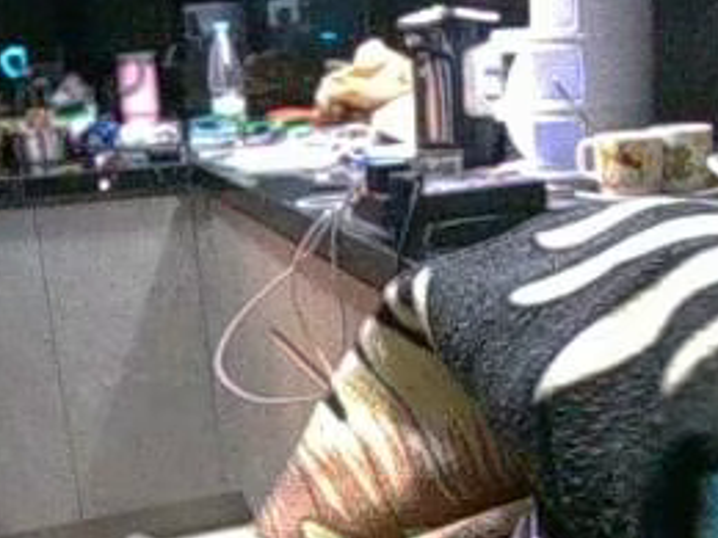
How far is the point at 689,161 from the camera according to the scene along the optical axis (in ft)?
3.452

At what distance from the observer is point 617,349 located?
0.258ft

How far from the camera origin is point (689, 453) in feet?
0.216

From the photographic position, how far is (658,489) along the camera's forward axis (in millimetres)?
67

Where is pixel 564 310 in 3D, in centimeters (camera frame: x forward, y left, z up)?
(8.8, -1.6, -0.3)

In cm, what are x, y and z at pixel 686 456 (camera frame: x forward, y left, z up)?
(6.6, -2.0, -1.1)

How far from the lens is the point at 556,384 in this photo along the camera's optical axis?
0.082 meters

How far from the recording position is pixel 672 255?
0.274 feet

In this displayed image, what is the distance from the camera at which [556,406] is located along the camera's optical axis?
0.263ft

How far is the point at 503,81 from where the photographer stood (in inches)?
52.95

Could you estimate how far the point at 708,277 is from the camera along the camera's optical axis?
79 millimetres
